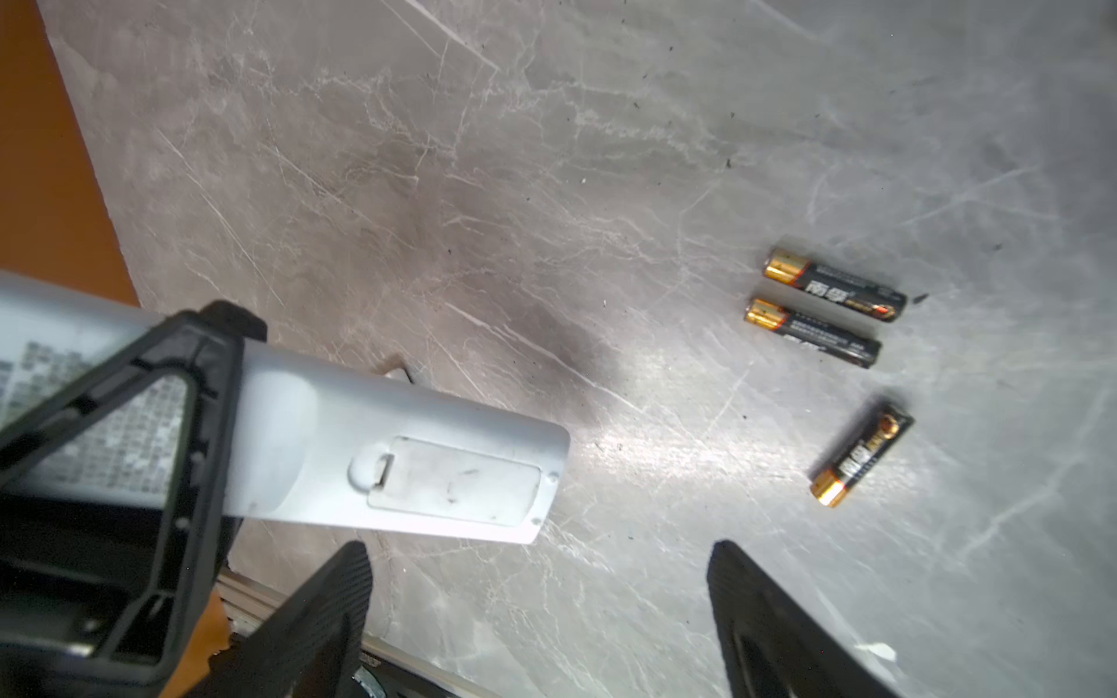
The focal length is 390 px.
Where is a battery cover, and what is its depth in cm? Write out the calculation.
Pixel: (452, 480)
Edge pixels: (381, 470), (534, 499)
Size in the image = sqrt((534 - 381)^2 + (499 - 470)^2) = 156 px
Physical size ≈ 5.9 cm
Distance = focal length * physical size / size in the image = 390 * 5.9 / 156 = 14.8 cm
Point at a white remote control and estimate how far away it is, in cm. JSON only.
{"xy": [423, 459], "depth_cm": 13.4}
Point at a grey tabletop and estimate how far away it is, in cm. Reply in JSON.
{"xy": [544, 181], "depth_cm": 18.5}
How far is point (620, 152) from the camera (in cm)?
16.7
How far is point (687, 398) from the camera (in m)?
0.177
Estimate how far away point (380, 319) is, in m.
0.259
